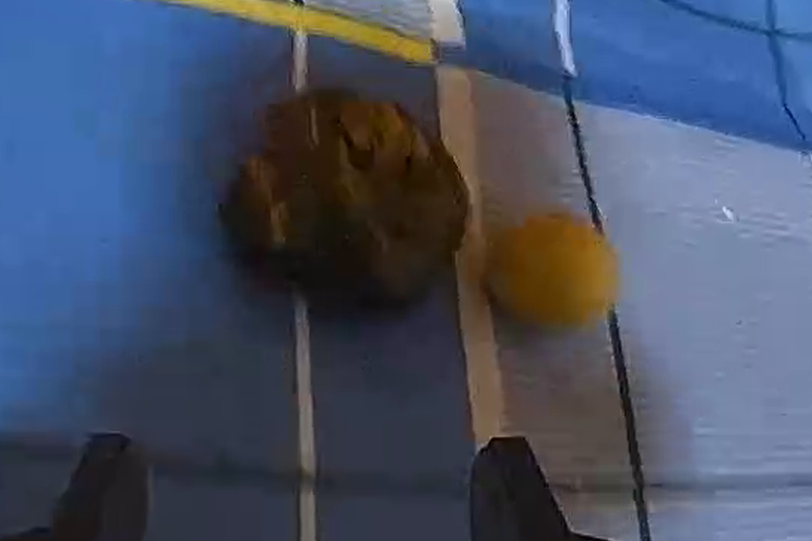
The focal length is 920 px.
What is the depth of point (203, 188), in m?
0.18
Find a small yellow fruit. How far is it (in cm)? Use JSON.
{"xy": [553, 263], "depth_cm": 18.3}
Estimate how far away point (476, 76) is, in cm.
22.4
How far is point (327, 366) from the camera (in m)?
0.17
